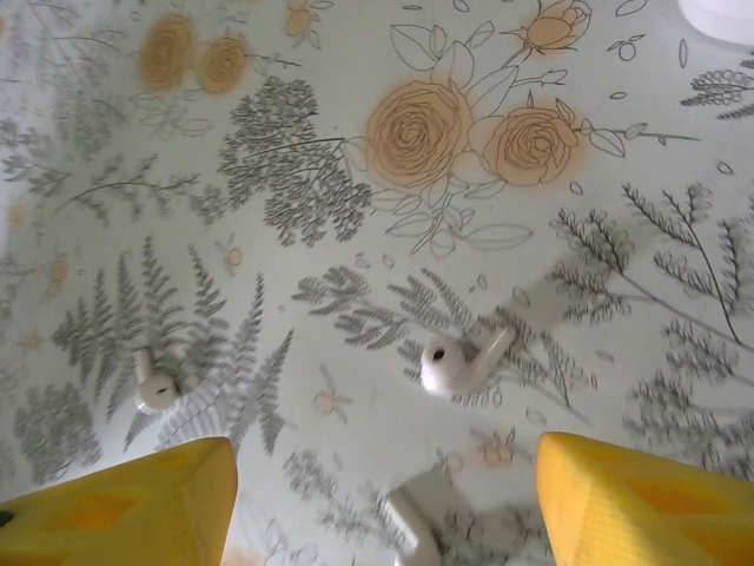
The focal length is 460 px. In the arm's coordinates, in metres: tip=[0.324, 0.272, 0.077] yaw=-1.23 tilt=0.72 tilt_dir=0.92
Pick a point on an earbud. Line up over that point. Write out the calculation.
Earbud: pixel (454, 362)
Spot straight below the gripper: (467, 416)
Offset right in the picture ≈ 0.000 m
Offset up in the picture ≈ 0.018 m
Picture right, in the arm's axes = (cos(yaw), sin(yaw)) = (cos(-1.23), sin(-1.23)) = (0.334, -0.942)
Picture up, in the arm's axes = (-sin(yaw), cos(yaw)) = (0.942, 0.334)
Move = offset right * picture right + offset up * picture up = 0.000 * (0.334, -0.942) + 0.018 * (0.942, 0.334) = (0.017, 0.006) m
New position = tip + move = (0.324, 0.272) + (0.017, 0.006) = (0.341, 0.278) m
Length of the move = sqrt(0.017^2 + 0.006^2) = 0.018 m
Lined up already (within 0.02 m)? 0.018 < 0.02, so yes
